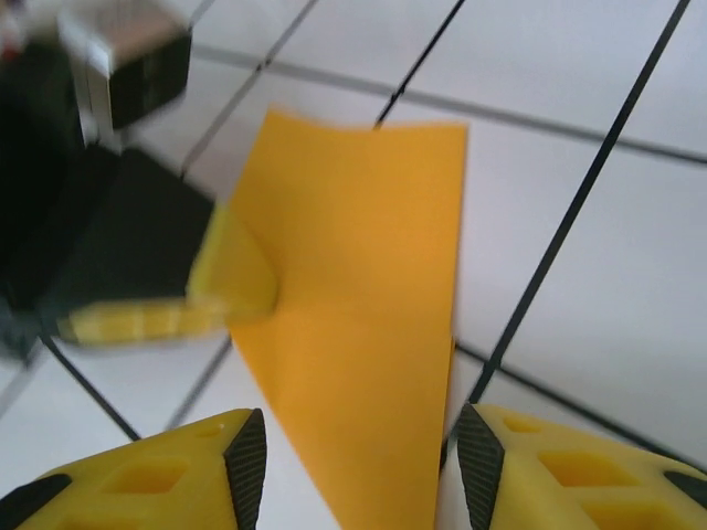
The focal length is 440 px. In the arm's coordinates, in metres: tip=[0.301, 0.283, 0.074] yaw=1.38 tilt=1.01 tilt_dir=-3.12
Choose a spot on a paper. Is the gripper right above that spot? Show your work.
Paper: pixel (349, 210)
Going straight down, the gripper lands at: (423, 459)
Error right in the image ≈ -0.022 m
Error up in the image ≈ 0.104 m
Image right, in the arm's axes = (cos(yaw), sin(yaw)) = (cos(1.38), sin(1.38)) = (0.190, 0.982)
Image up, in the arm's axes = (-sin(yaw), cos(yaw)) = (-0.982, 0.190)
Move = error right · image right + error up · image up = -0.022 · (0.190, 0.982) + 0.104 · (-0.982, 0.190) = (-0.106, -0.002) m
New position = tip + move = (0.301, 0.283) + (-0.106, -0.002) = (0.195, 0.281) m
Distance to move = √((-0.106)² + (-0.002)²) = 0.106 m
Lined up (within 0.02 m)? 0.106 ≥ 0.02, so no
